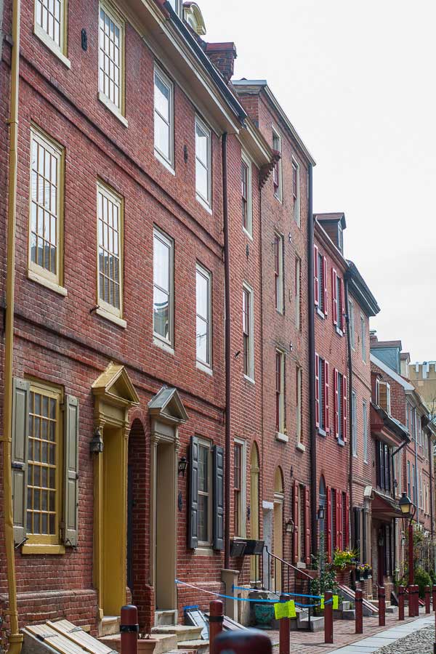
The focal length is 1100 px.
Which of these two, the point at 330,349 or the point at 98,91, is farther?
the point at 330,349

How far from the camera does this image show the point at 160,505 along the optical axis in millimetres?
16672

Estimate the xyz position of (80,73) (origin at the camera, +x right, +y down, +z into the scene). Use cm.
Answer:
(-170, -313, 1360)

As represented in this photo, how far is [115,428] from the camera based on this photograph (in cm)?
1448

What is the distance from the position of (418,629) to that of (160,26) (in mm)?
13102

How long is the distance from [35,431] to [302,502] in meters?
16.7

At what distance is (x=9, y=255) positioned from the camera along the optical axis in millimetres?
11141

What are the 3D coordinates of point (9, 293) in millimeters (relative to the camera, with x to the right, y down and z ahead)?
(-2091, -332, 11078)

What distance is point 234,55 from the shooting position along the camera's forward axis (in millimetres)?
22938

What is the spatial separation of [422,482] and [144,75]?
4747 centimetres

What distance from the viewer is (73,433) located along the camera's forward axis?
12.7 meters

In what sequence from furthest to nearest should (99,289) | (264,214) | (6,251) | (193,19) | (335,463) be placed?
(335,463), (264,214), (193,19), (99,289), (6,251)

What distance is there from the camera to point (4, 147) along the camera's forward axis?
11.3 meters

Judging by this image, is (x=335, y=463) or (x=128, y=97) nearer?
(x=128, y=97)

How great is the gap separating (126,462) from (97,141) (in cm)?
420

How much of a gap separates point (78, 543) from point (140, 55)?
7.28 meters

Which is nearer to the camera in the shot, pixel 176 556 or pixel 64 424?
pixel 64 424

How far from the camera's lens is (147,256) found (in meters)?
16.0

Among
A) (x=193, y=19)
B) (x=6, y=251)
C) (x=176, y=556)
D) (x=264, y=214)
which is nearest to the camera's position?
(x=6, y=251)

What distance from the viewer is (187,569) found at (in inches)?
683

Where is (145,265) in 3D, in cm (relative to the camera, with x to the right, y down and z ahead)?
(-104, -88, 1589)

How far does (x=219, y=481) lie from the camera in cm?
1927

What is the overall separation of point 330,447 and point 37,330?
20.7 m
